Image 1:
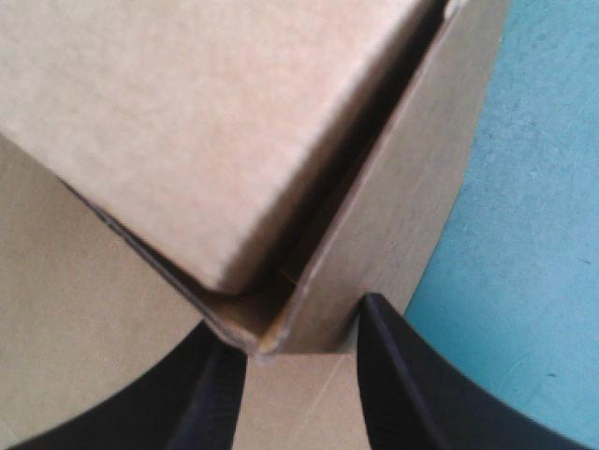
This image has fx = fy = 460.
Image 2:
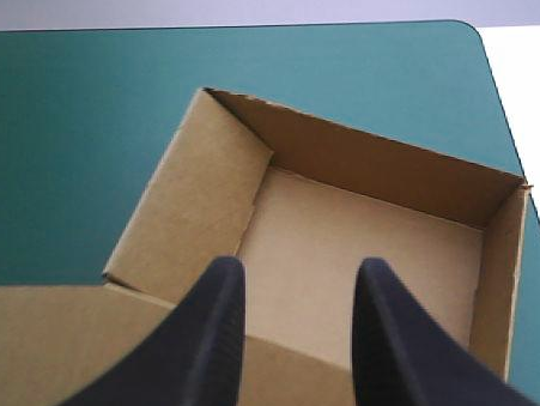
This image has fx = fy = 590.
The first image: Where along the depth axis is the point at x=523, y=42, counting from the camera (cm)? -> 24.9 cm.
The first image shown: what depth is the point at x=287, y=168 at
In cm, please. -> 7.4 cm.
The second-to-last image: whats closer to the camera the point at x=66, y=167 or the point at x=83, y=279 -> The point at x=66, y=167.
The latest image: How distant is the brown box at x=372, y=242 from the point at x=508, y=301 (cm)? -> 16.1 cm.
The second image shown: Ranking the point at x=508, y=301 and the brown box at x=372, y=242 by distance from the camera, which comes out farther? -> The brown box at x=372, y=242.
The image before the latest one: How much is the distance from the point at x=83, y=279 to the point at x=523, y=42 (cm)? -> 29.7 cm.
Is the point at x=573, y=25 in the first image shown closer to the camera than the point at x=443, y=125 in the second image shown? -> Yes.
